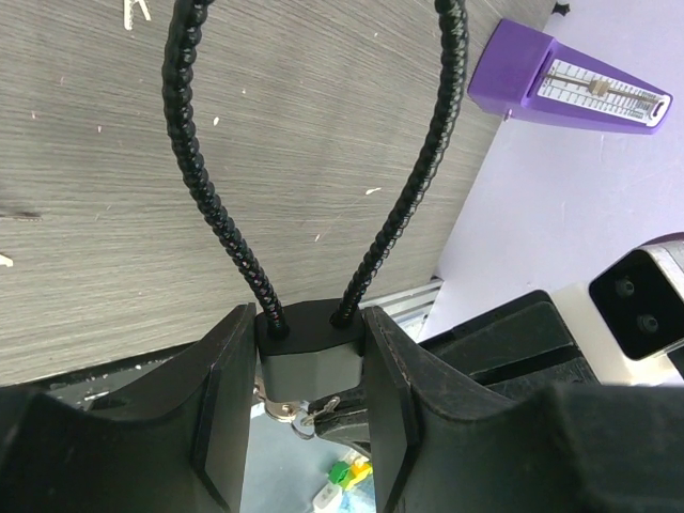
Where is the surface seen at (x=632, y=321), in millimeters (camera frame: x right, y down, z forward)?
(131, 29, 216)

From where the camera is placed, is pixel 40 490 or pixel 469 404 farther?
pixel 469 404

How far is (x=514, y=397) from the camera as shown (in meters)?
0.20

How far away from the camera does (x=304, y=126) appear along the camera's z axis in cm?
38.4

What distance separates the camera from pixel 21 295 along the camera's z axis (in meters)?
0.26

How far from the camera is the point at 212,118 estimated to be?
310mm

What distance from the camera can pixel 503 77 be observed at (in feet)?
1.82

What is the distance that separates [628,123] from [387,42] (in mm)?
294

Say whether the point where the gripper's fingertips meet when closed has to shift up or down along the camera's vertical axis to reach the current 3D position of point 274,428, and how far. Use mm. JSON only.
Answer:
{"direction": "down", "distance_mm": 205}

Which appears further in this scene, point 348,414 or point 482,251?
point 482,251

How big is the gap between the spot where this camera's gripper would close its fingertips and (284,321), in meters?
0.02

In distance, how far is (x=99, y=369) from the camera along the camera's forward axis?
1.097 ft

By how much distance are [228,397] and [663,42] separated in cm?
76.1

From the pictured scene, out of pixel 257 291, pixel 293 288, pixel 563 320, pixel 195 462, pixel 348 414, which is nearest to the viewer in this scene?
pixel 195 462

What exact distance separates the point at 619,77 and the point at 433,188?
23.8cm

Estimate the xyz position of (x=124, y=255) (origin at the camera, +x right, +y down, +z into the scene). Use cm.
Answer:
(-14.8, 0.0, 30.5)

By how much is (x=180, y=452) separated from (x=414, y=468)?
0.113 feet

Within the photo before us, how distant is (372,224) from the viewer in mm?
551

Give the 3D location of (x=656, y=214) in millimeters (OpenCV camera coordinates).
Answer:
(425, -57, 646)

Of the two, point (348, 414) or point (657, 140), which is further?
point (657, 140)

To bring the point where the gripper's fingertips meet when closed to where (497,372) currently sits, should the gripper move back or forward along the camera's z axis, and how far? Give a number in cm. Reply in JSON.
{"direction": "forward", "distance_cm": 6.0}

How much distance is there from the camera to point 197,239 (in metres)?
0.35

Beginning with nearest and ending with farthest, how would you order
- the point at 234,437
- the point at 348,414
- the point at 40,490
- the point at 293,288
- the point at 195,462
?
the point at 40,490, the point at 195,462, the point at 234,437, the point at 348,414, the point at 293,288

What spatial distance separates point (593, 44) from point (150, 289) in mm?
684

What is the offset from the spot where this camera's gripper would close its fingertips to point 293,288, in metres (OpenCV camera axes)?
(-0.040, 0.014, 0.335)

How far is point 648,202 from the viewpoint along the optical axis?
65.1cm

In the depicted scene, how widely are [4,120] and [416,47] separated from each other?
365mm
